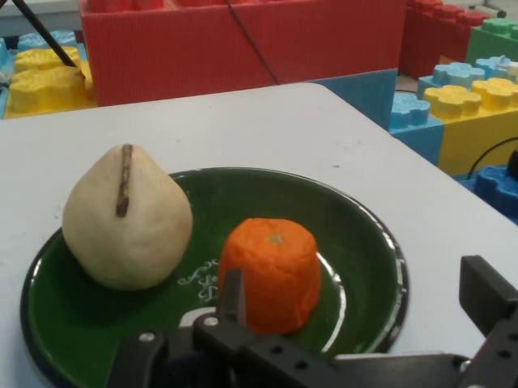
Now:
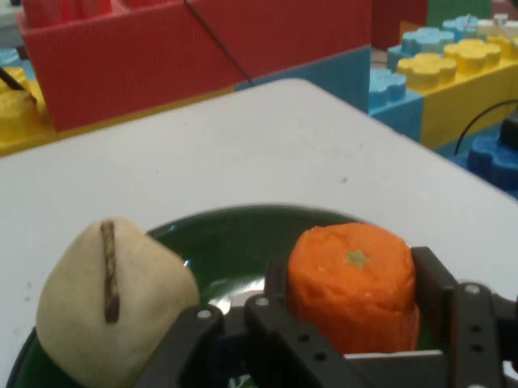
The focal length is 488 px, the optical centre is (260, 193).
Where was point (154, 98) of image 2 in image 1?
[189, 89]
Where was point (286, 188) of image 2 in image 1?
[286, 167]
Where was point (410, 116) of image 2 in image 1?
[429, 142]
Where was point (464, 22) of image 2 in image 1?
[496, 62]
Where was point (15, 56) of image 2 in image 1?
[72, 38]
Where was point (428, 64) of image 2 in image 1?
[454, 95]
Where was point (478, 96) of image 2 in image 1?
[500, 132]
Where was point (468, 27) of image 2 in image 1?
[499, 67]
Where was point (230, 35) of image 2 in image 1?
[266, 41]
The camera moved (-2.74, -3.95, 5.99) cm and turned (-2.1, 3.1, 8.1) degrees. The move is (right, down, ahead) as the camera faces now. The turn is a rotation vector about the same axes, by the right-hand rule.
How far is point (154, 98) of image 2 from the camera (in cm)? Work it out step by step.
Match in image 1: (189, 89)
Lens distortion: small
Corrected for the turn = (189, 89) rotated by (2.1, -3.1, -8.1) degrees = (146, 82)
Disparity in y = 82 − 98 = -16 px
Pixels from centre = 82 − 193 = -111 px
Depth = (focal length × move down − pixels from centre × move ahead) / disparity = (488 × (-3.95) − (-111) × 5.99) / (-16) = (-1927.6 − (-664.89)) / (-16) = -1262.71 / (-16) = 78.9 cm
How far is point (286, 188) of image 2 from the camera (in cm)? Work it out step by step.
Match in image 1: (286, 167)
Lens distortion: small
Corrected for the turn = (286, 167) rotated by (2.1, -3.1, -8.1) degrees = (255, 148)
Disparity in y = 148 − 188 = -40 px
Pixels from centre = 148 − 193 = -45 px
Depth = (focal length × move down − pixels from centre × move ahead) / disparity = (488 × (-3.95) − (-45) × 5.99) / (-40) = (-1927.6 − (-269.55)) / (-40) = -1658.05 / (-40) = 41.5 cm
